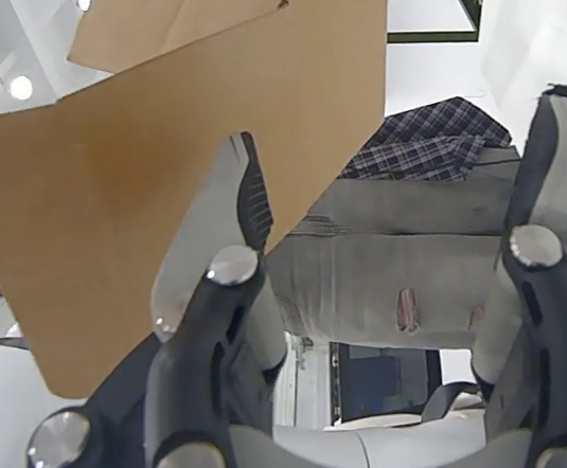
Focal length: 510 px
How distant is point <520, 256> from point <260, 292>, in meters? 0.04 meters
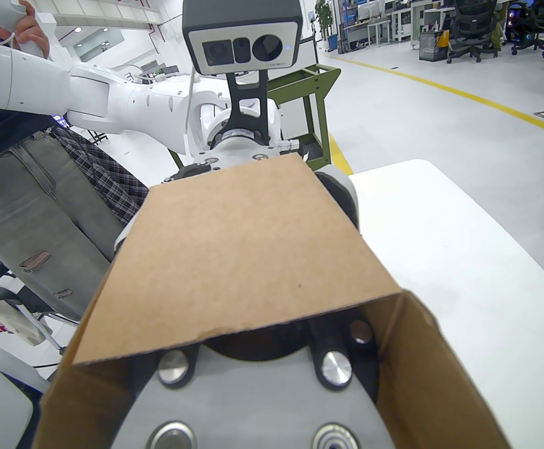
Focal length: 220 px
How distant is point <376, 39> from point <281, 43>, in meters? 5.55 meters
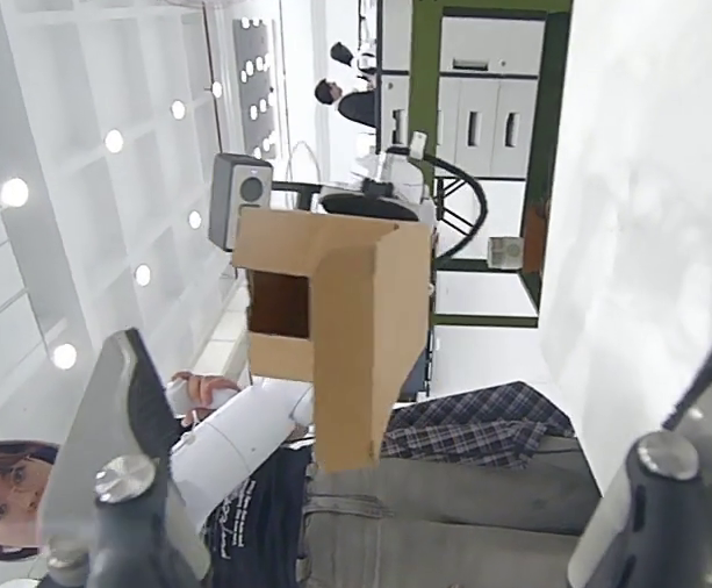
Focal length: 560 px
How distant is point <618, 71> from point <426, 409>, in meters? 0.66 meters
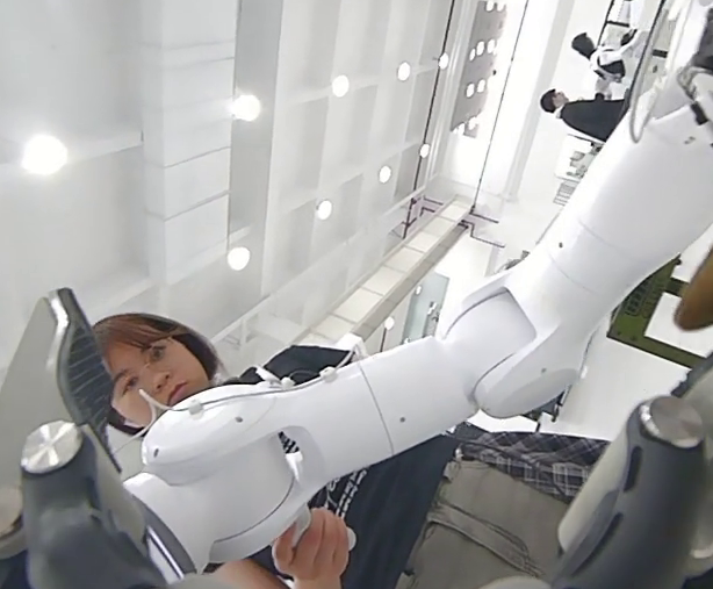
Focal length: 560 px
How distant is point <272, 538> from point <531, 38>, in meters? 6.57 meters
